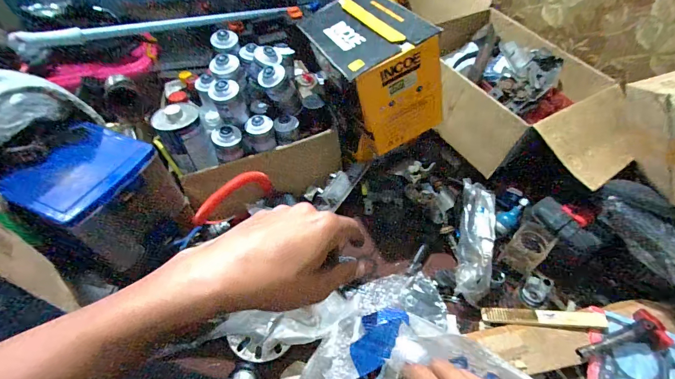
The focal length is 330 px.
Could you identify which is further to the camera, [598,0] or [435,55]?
[598,0]

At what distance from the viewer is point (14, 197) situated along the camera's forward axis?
0.495 meters

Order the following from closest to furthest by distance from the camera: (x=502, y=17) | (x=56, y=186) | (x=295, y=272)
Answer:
1. (x=295, y=272)
2. (x=56, y=186)
3. (x=502, y=17)

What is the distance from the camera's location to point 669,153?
55.5 cm

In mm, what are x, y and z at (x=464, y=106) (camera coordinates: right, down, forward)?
(301, -198, 775)

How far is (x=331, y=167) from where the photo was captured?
33.86 inches

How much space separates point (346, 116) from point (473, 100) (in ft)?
0.987

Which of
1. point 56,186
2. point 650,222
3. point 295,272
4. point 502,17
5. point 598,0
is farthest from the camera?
point 502,17

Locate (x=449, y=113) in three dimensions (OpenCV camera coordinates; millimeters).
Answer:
(277, -190, 811)

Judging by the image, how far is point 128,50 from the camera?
34.65 inches

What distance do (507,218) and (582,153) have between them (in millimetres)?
195

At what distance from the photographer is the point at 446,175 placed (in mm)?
820

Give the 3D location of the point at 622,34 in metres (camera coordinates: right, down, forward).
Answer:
(0.673, -0.365, 0.769)

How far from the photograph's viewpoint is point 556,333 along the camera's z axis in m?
0.637

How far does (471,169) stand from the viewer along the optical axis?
2.688 feet

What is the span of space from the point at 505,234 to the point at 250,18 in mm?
868

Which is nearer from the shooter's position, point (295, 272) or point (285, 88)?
point (295, 272)

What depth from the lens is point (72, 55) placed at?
77.7cm

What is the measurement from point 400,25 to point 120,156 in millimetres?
565

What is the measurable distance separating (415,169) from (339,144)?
0.203m

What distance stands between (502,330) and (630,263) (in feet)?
0.913

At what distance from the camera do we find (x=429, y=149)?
0.830 meters
